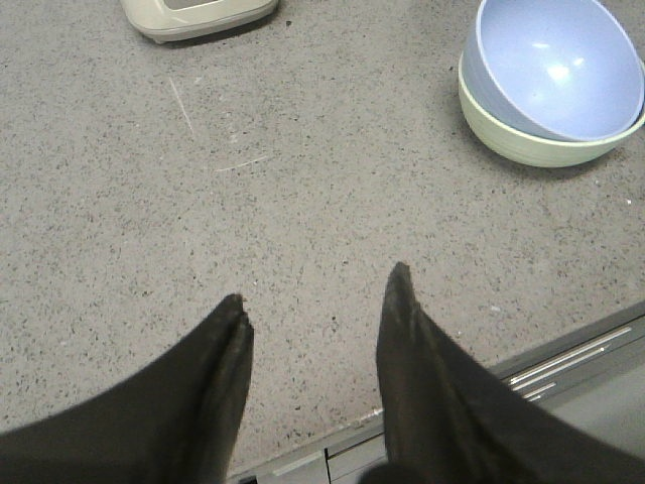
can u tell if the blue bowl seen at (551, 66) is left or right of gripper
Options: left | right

right

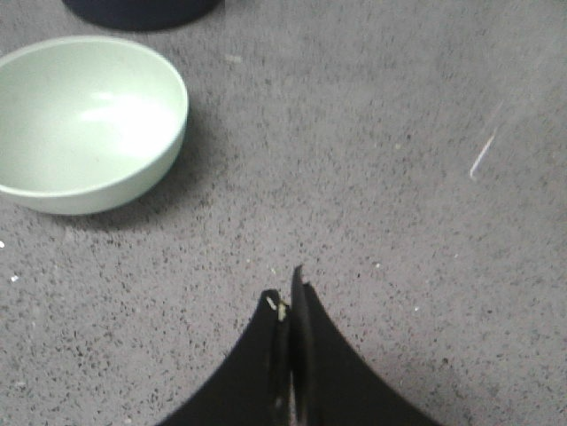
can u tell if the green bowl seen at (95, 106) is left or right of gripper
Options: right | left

left

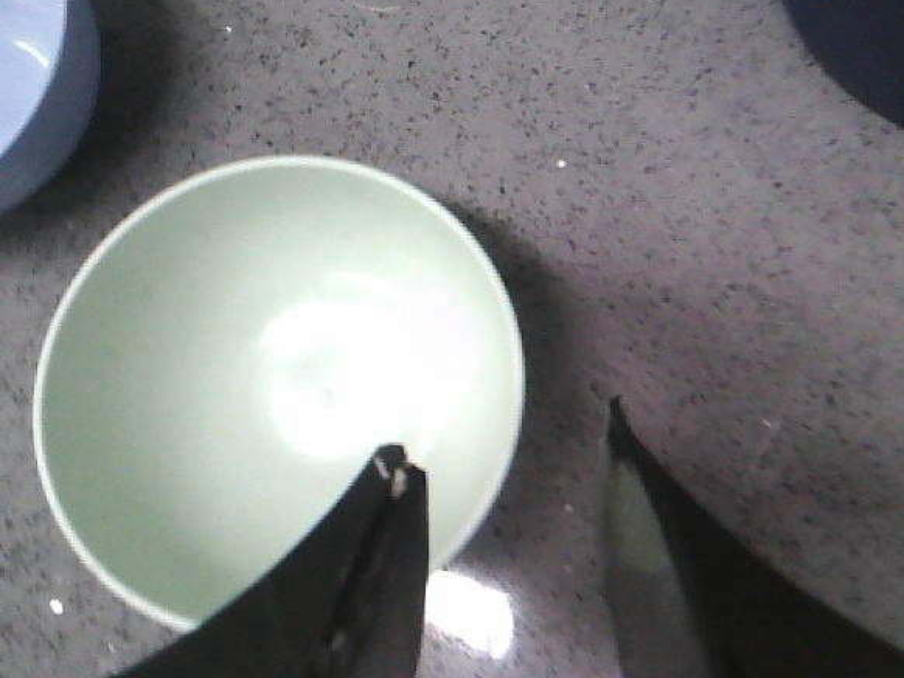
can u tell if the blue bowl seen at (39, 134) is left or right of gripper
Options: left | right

left

